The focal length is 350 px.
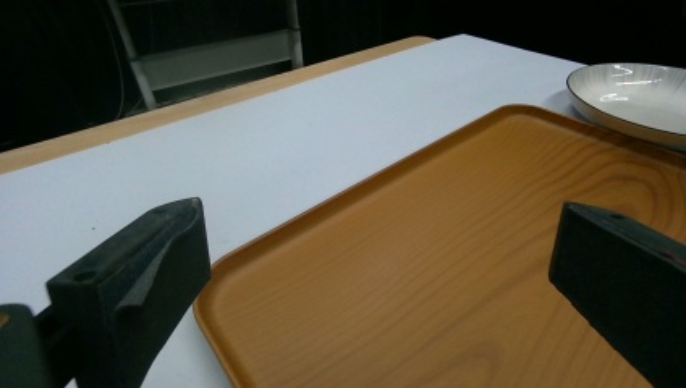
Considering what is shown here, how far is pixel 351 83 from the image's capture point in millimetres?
477

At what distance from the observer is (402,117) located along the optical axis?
0.395 metres

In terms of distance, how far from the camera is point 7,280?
22.9 centimetres

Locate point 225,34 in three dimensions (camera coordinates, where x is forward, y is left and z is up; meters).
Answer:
(1.622, 0.545, 0.742)

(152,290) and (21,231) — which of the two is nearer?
(152,290)

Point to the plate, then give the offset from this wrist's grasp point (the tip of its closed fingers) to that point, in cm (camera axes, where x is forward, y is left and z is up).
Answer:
(639, 92), offset (28.8, -33.2, 12.4)

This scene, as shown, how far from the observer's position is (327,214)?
10.39 inches

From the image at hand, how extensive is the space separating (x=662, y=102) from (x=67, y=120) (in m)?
1.657

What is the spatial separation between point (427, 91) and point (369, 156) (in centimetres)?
17.0

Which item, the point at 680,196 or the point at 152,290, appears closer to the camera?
the point at 152,290

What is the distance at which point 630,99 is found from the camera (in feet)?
1.313

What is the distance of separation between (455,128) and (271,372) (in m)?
0.298

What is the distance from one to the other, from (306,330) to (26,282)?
0.623 ft

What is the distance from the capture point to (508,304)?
20.4cm

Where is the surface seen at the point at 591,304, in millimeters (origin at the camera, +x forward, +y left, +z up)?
(78, -56, -25)

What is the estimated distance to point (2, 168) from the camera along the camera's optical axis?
0.365m

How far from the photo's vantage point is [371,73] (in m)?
0.505

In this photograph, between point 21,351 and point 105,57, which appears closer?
point 21,351
